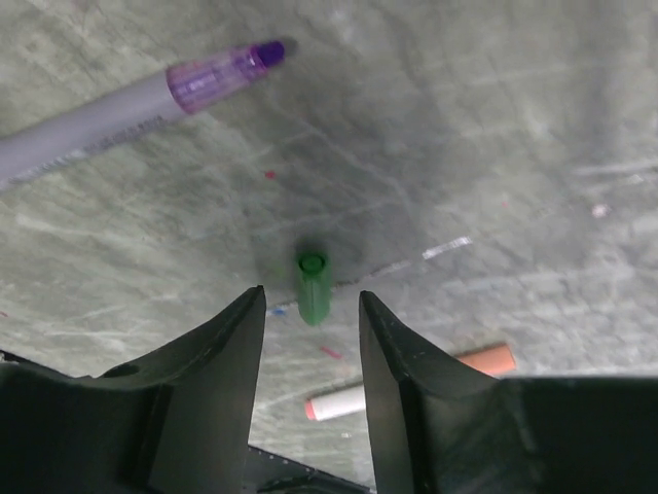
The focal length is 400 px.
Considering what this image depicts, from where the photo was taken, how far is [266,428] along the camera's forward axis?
0.288 meters

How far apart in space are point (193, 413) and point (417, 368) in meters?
0.042

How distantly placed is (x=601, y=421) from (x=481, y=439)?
0.035 feet

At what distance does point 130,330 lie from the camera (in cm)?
17.9

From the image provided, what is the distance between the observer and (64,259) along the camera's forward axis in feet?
0.463

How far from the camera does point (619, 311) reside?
0.602ft

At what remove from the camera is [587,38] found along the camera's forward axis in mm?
91

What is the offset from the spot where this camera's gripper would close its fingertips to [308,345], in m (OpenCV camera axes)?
(-0.003, 0.029, 0.045)

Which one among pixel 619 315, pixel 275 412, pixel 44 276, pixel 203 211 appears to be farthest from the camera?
pixel 275 412

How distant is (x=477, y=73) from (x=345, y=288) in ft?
0.300

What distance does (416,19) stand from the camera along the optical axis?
8.6 centimetres

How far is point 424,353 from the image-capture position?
86mm

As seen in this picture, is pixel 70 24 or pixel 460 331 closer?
pixel 70 24

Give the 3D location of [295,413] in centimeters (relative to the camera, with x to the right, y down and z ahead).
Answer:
(-2.1, 10.8, 26.6)

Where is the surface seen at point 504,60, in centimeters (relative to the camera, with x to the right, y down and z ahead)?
(4.2, -4.4, 9.4)

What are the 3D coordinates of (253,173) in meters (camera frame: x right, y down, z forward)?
(-0.021, -0.022, 0.116)

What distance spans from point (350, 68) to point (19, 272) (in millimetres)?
139

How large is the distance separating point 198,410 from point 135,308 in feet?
0.353

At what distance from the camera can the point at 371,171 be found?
117 millimetres

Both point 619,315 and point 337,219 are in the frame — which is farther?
point 619,315

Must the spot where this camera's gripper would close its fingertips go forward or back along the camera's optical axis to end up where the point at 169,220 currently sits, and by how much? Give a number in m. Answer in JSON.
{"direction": "back", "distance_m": 0.021}

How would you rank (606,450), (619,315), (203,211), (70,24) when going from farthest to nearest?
(619,315)
(203,211)
(70,24)
(606,450)

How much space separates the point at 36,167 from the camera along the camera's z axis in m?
0.101

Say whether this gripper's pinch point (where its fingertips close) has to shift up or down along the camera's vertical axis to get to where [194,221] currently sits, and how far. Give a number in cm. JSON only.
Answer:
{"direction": "up", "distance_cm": 2.7}

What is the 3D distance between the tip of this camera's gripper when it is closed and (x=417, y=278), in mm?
43

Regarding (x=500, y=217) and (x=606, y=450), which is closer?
(x=606, y=450)

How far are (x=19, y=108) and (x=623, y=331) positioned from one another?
0.841ft
